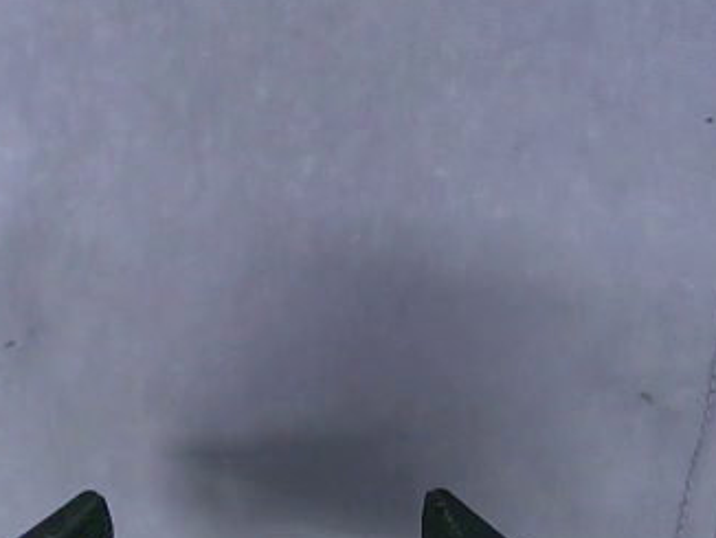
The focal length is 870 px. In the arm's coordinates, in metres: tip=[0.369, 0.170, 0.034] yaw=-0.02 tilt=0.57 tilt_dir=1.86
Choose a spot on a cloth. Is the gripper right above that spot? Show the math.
Cloth: at (258, 205)
Where the gripper would land: (281, 470)
Offset right in the image ≈ -0.003 m
Offset up in the image ≈ 0.051 m
Image right, in the arm's axes = (cos(yaw), sin(yaw)) = (cos(-0.02), sin(-0.02)) = (1.000, -0.020)
Image up, in the arm's axes = (-sin(yaw), cos(yaw)) = (0.020, 1.000)
Move = offset right · image right + offset up · image up = -0.003 · (1.000, -0.020) + 0.051 · (0.020, 1.000) = (-0.002, 0.051) m
Target = tip + move = (0.369, 0.170) + (-0.002, 0.051) = (0.367, 0.221) m
Distance to move = √((-0.002)² + 0.051²) = 0.051 m
Lined up (within 0.02 m)? 0.051 ≥ 0.02, so no
